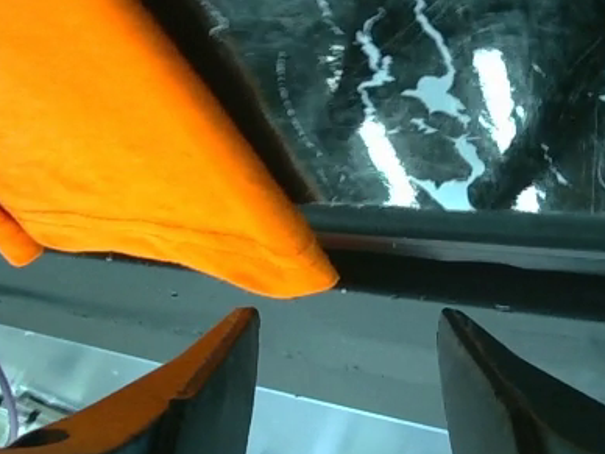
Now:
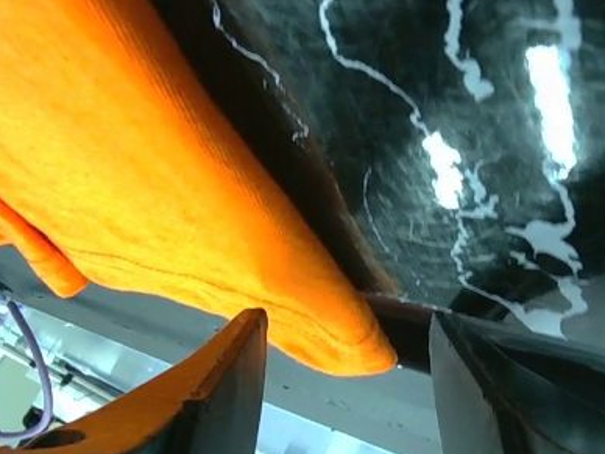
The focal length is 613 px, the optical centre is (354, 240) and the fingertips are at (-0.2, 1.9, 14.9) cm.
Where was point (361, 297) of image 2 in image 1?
[295, 207]
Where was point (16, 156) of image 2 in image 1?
out of view
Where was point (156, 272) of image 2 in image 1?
[106, 221]
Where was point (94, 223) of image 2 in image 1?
[42, 176]
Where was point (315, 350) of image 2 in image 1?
[261, 274]
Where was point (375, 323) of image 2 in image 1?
[311, 236]
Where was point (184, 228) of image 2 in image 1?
[128, 160]
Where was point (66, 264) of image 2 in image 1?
[18, 231]
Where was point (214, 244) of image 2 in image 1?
[157, 173]
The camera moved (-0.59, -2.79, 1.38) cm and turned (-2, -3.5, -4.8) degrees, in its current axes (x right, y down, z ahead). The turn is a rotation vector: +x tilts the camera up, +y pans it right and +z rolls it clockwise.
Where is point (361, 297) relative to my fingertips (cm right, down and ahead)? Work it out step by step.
Match in image 1: (295, 207)
Lens distortion: small
Without the rotation = (295, 207) rotated by (2, 3.5, 4.8) degrees = (336, 182)
Disparity in y = 182 - 297 = -115 px
Pixels from centre = 182 - 240 = -58 px
Depth = (focal length × move down - pixels from centre × move ahead) / disparity = (613 × (-2.79) - (-58) × 1.38) / (-115) = (-1710.27 - (-80.04)) / (-115) = -1630.23 / (-115) = 14.2 cm
Right of the camera = (x - centre x) × depth / focal length = (361 - 354) × 14.2 / 613 = 0.2 cm
Down from the camera = (y - centre y) × depth / focal length = (297 - 240) × 14.2 / 613 = 1.3 cm
Offset = (right, down, depth) - fingertips = (0.2, 1.3, 14.2) - (-0.2, 1.9, 14.9) = (0.4, -0.6, -0.7) cm
Between the fingers? yes
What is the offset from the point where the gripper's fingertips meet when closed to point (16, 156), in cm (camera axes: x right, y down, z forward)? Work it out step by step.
Match in image 1: out of view, so can't triangulate
Estimated depth ≈ 14.9 cm
Right of the camera = (x - centre x) × depth / focal length = (16 - 354) × 14.9 / 613 = -8.2 cm
Down from the camera = (y - centre y) × depth / focal length = (156 - 240) × 14.9 / 613 = -2.0 cm
Offset = (right, down, depth) - fingertips = (-8.2, -2.0, 14.9) - (-0.2, 1.9, 14.9) = (-8.0, -3.9, 0.0) cm
Between the fingers? no
